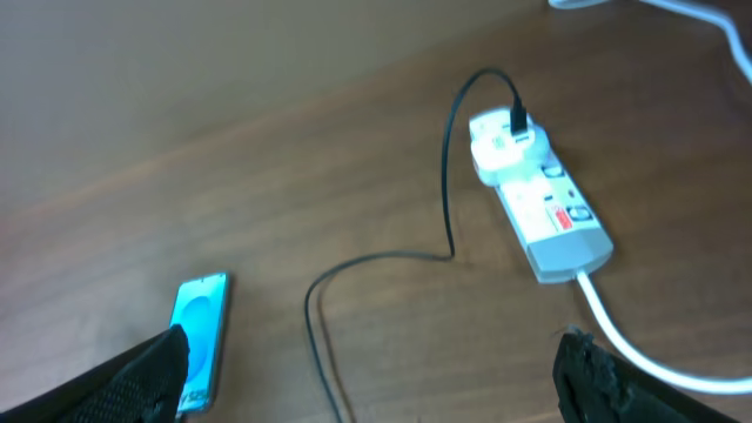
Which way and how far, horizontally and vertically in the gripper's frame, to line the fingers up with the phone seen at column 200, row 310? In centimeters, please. left by 19.1 cm and down by 20.2 cm
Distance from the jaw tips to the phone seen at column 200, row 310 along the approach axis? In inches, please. 10.3 in
